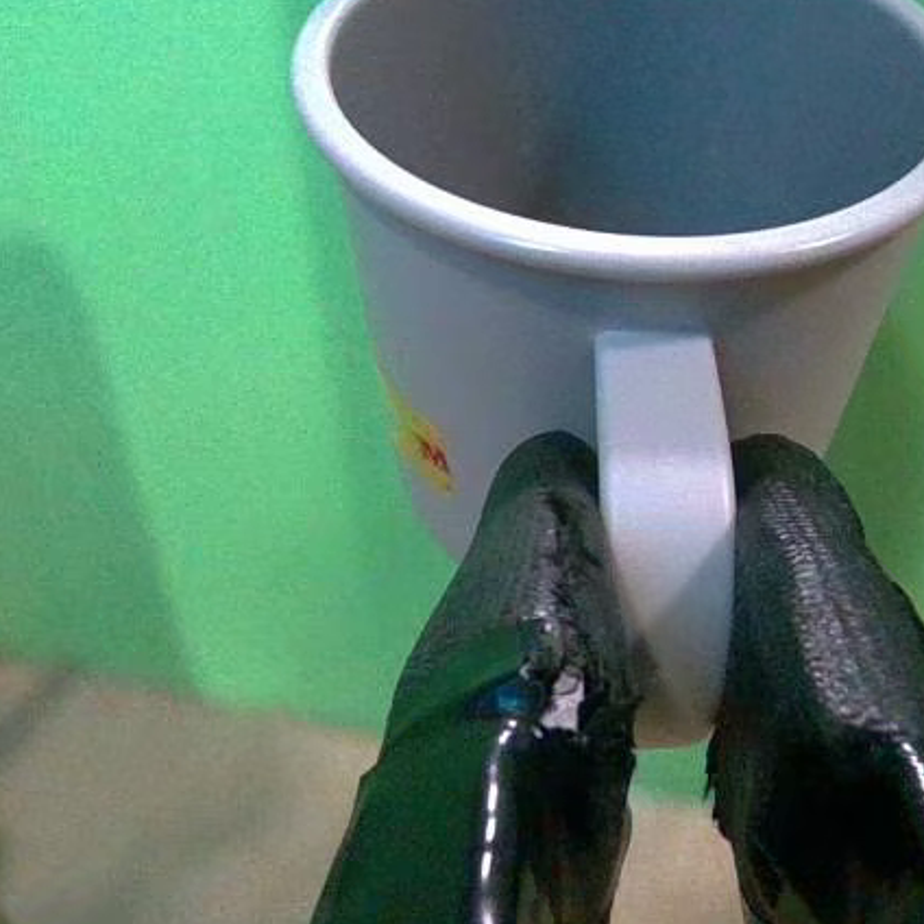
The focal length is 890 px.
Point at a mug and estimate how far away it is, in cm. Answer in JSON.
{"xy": [641, 155], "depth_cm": 16.8}
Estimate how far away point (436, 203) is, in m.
0.087
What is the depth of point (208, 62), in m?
0.222
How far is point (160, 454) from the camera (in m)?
0.283
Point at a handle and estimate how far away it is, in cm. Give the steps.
Position in the image: (661, 419)
Edges: (658, 331), (679, 743)
Apparent size = sqrt((679 - 658)**2 + (743 - 331)**2) = 413 px
Physical size ~ 3.8 cm
Depth = focal length * physical size / apparent size = 890 * 3.8 / 413 = 8.2 cm
